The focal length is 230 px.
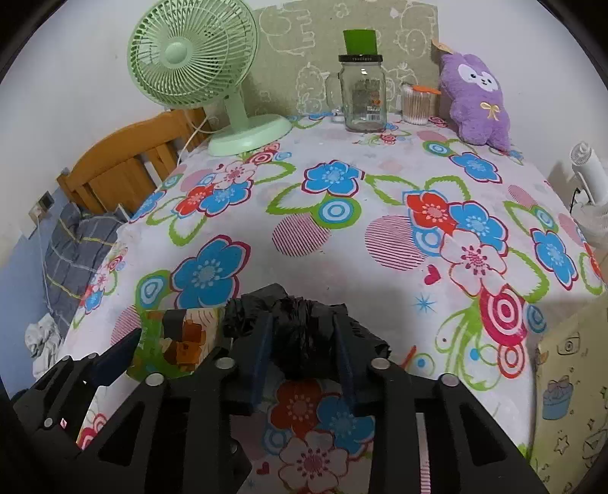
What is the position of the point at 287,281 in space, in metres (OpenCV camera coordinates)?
(-0.011, 0.016, 0.182)

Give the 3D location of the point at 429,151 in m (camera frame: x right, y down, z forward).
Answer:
(0.190, -0.163, 0.282)

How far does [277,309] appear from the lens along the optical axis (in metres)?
0.129

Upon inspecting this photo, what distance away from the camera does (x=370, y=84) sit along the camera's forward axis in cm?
27.3

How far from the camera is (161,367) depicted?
4.39 inches

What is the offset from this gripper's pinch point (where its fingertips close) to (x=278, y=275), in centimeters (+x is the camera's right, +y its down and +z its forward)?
(-2.0, -2.5, 5.9)

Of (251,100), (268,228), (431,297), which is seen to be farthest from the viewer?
(251,100)

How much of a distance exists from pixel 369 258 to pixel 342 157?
0.178m

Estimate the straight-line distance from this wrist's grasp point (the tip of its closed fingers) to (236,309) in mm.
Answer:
39

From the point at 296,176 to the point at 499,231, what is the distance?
0.243 m

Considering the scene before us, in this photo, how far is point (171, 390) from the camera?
0.062m

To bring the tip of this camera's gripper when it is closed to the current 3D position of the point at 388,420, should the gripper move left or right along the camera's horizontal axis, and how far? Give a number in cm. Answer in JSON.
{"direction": "right", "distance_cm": 2.2}

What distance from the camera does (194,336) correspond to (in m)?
0.121

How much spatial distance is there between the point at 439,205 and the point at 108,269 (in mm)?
412

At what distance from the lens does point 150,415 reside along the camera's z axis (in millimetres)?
47

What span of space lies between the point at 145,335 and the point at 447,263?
0.229 m

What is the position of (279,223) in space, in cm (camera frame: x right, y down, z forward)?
(-2.2, -3.7, 22.7)

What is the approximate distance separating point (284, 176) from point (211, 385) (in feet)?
0.869

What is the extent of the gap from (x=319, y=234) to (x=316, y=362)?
4.72 inches

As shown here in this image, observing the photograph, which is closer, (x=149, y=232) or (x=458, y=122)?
(x=149, y=232)

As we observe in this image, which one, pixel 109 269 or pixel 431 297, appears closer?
pixel 431 297

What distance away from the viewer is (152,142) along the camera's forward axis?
1.643ft

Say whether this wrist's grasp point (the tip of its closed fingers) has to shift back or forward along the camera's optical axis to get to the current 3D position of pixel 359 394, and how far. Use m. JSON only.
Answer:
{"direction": "back", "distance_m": 0.065}

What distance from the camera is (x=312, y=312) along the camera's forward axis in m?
0.129

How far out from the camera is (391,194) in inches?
9.02

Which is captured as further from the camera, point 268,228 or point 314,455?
point 268,228

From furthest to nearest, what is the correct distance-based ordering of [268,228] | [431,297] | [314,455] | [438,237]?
1. [268,228]
2. [438,237]
3. [431,297]
4. [314,455]
